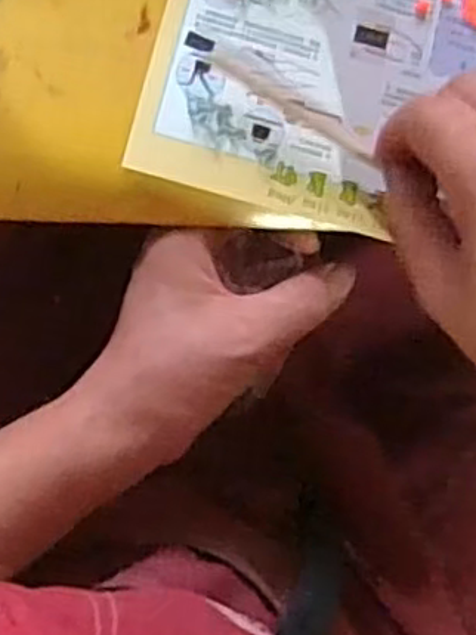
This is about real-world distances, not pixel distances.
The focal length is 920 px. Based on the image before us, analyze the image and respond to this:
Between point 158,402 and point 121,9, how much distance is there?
0.164m

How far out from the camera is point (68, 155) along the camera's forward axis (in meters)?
0.374

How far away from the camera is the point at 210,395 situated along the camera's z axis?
38.3 centimetres

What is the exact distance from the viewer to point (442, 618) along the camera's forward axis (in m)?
0.537

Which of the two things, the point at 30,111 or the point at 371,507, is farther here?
the point at 371,507

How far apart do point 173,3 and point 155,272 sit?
115mm

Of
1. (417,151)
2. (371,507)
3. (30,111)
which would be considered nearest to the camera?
(417,151)

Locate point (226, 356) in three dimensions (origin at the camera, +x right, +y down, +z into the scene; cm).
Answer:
(-0.5, 1.5, 37.6)

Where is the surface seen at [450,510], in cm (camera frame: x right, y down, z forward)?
(12.4, 11.1, 56.8)

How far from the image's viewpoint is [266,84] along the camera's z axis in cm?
38.5

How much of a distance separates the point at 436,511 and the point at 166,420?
0.827ft

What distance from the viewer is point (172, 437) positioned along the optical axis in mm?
385

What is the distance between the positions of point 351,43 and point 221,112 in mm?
66

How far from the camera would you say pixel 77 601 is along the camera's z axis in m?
0.292

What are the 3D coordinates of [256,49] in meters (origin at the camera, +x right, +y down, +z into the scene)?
(0.008, -0.115, 0.385)

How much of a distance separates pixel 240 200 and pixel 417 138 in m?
0.086

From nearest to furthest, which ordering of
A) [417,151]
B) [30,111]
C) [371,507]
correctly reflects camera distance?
1. [417,151]
2. [30,111]
3. [371,507]

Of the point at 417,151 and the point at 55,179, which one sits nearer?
the point at 417,151

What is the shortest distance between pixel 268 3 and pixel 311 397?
11.47 inches

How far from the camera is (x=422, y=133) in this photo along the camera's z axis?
32.4cm

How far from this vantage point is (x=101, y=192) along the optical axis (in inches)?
14.98

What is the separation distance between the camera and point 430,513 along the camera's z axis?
571mm
